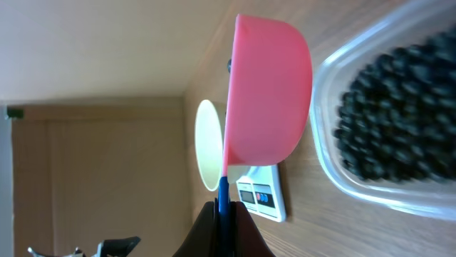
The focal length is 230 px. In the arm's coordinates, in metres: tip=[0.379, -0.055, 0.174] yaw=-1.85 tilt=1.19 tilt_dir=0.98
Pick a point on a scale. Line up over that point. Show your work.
Scale: at (258, 185)
Where the gripper would land: (418, 173)
Offset right in the picture: about -0.264 m
Offset up in the picture: about -0.110 m
Picture right, in the arm's axes = (cos(yaw), sin(yaw)) = (cos(-1.85), sin(-1.85)) = (-0.276, -0.961)
Picture up, in the arm's axes = (-sin(yaw), cos(yaw)) = (0.961, -0.276)
Move = offset right * picture right + offset up * picture up = -0.264 * (-0.276, -0.961) + (-0.110) * (0.961, -0.276) = (-0.033, 0.284) m
Target = tip + move = (0.379, -0.055) + (-0.033, 0.284) = (0.346, 0.229) m
Length of the move = sqrt((-0.033)^2 + 0.284^2) = 0.286 m
Already lined up (within 0.02 m)? 0.286 >= 0.02, so no
